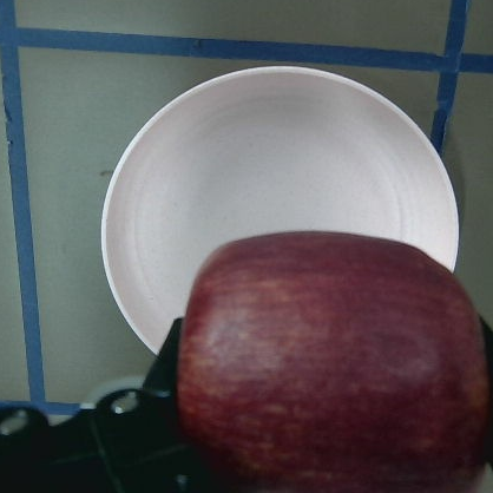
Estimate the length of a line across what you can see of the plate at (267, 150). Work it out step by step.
Physical size ~ 18.2 cm
Edges: (102, 238), (430, 145)
Size in the image = sqrt((430 - 102)**2 + (238 - 145)**2) = 341 px
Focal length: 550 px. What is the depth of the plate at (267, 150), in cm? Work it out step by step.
Depth = focal length * physical size / size in the image = 550 * 18.2 / 341 = 29.4 cm
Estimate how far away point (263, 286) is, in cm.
12.1
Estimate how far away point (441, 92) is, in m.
0.31
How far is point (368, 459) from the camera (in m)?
0.11
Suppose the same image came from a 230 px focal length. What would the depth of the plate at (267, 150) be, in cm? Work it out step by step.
Depth = focal length * physical size / size in the image = 230 * 18.2 / 341 = 12.3 cm
